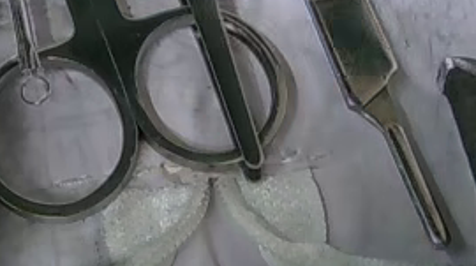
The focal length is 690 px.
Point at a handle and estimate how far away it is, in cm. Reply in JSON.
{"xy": [411, 166], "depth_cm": 9.5}
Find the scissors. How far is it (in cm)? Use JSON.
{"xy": [106, 48], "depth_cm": 10.4}
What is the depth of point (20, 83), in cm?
10.2
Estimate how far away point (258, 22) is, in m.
0.109
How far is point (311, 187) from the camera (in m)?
0.094
